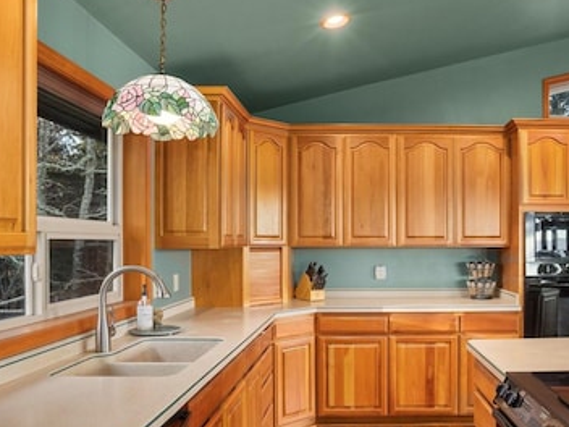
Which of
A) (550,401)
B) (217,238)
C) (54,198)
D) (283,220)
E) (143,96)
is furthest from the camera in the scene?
(283,220)

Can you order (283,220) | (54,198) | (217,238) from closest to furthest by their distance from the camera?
(54,198) → (217,238) → (283,220)

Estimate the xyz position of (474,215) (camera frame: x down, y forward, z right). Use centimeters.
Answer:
(2, 369, 146)

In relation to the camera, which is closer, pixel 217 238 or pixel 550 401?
pixel 550 401

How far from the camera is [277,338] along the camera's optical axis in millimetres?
3317

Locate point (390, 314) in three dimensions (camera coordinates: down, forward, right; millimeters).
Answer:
(723, 3476, 761)

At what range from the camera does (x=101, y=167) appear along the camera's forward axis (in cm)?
283

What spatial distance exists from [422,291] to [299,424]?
4.74ft

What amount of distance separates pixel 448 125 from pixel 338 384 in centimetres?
216

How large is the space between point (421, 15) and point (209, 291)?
2.32 meters

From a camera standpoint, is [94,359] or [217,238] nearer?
[94,359]

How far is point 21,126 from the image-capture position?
4.15 ft

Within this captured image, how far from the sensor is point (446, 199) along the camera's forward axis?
3742mm

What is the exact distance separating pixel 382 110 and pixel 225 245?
1.90 meters

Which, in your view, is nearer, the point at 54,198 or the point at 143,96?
the point at 143,96

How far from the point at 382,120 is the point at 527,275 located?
174cm

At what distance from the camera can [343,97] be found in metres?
4.27

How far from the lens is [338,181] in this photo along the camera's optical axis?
3.84 meters

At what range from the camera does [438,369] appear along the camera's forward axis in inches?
133

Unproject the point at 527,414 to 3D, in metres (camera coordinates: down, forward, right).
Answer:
(0.57, 1.30, 0.69)

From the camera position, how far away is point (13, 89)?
124cm

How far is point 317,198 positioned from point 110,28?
6.01 feet

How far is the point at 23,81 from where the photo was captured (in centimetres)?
128
